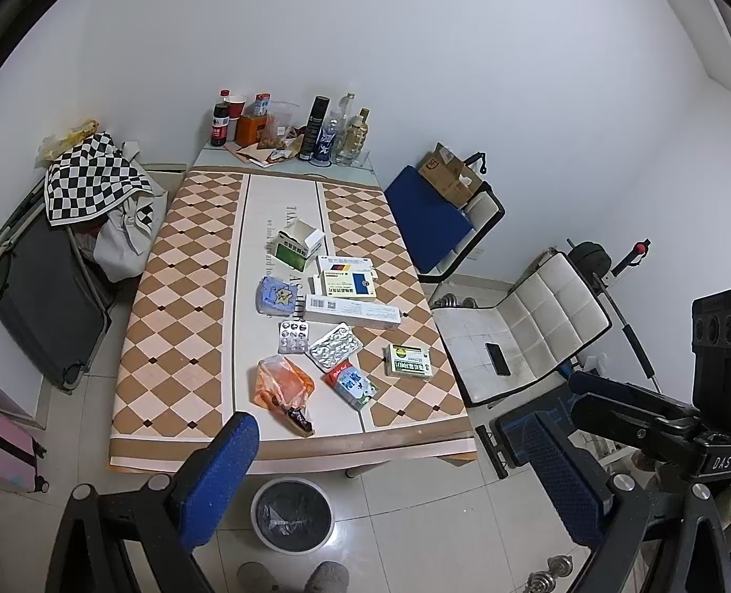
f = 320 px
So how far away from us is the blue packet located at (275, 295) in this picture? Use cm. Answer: 57.6 cm
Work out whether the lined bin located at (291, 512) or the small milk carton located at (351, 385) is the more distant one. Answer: the lined bin
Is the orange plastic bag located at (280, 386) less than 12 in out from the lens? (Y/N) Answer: N
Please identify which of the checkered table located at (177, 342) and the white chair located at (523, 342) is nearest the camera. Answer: the checkered table
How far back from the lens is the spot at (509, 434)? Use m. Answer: 1.277 m
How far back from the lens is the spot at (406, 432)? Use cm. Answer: 51.3 cm
